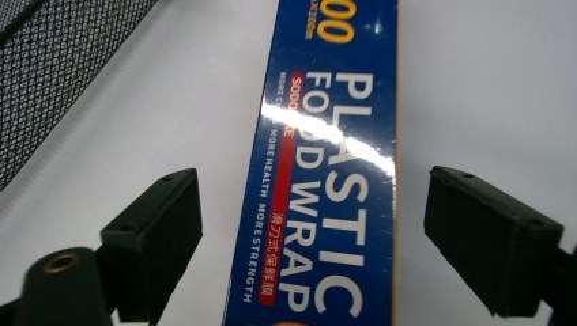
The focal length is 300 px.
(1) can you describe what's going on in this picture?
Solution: a long blue box of food wrap is lying on a plain whitish surface, with a bright glare across its printing. two black gripper fingers sit on either side of it, and there's some dark mesh in the top left corner.
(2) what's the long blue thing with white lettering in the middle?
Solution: it's a box of plastic food wrap.
(3) What's the depth to the spot at pixel (342, 75)? Answer in a sentence.
Solution: The camera depth at the spot at pixel (342, 75) is 116 mm.
(4) The box at (327, 169) or the spot at pixel (67, 37), which one's closer? Answer in a sentence.
Solution: Of the spot at pixel (67, 37) and the box at (327, 169), the lower depth value goes to the box at (327, 169).
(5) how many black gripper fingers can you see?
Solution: two
